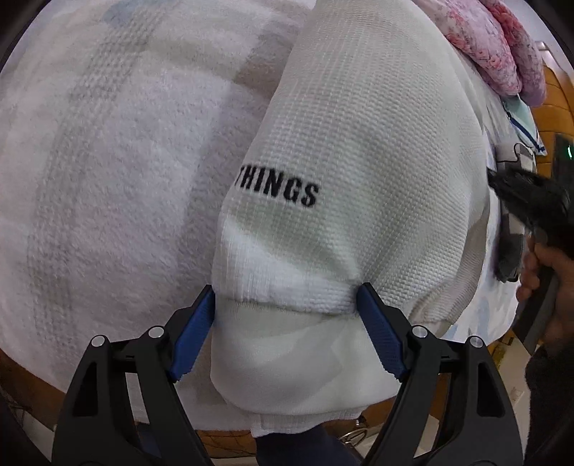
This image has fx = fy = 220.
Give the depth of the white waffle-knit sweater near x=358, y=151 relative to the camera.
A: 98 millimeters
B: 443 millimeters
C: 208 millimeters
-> A
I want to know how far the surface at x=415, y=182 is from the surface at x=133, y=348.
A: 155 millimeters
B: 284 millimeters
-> A
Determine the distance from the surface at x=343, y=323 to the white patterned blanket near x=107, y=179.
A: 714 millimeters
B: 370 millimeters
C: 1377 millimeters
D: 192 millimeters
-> D
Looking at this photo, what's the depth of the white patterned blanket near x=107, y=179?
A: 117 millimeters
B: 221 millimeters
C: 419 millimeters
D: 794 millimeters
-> A
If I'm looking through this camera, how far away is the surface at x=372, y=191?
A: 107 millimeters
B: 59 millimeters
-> A
